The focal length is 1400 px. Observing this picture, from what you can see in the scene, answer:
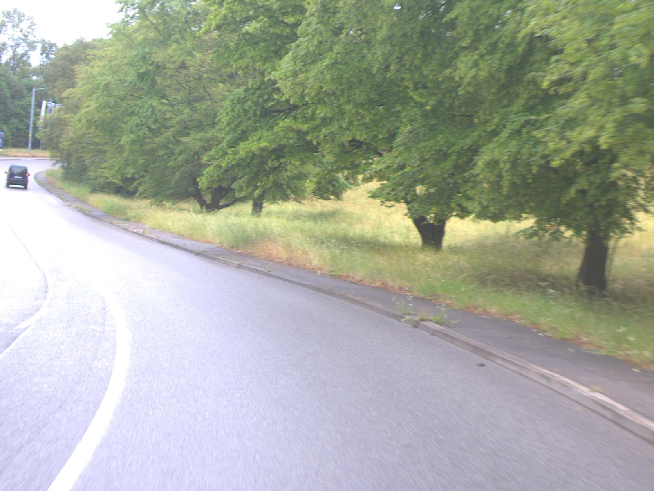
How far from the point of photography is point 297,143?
42.5m

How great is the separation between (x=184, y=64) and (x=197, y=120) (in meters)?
2.73

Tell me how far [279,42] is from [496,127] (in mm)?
14193

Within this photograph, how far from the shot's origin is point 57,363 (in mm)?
14039

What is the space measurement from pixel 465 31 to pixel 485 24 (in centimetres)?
192

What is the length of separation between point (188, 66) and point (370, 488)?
5996 cm

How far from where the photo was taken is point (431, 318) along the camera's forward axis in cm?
1829

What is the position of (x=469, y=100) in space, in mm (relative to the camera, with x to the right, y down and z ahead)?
(2550, -2593, 25114)

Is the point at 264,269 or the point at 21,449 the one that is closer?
the point at 21,449

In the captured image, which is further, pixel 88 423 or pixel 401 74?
pixel 401 74

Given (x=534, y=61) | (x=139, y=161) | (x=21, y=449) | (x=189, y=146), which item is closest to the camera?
(x=21, y=449)

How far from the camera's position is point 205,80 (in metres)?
66.8

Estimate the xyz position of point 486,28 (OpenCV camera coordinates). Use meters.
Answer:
(2.57, -3.47, 22.53)

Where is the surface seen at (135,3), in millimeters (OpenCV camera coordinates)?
(-9580, -11978, 69921)

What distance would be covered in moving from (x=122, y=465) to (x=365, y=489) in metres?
1.75

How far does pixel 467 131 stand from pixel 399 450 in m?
15.8

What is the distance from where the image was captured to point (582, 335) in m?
16.4

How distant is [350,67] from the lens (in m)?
24.6

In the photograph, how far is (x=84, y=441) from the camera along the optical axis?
9419 mm

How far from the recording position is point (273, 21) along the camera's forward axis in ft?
141

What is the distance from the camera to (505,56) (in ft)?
72.9

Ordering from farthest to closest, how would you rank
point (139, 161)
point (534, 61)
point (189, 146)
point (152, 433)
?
point (139, 161) → point (189, 146) → point (534, 61) → point (152, 433)

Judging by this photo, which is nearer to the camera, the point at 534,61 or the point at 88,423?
the point at 88,423
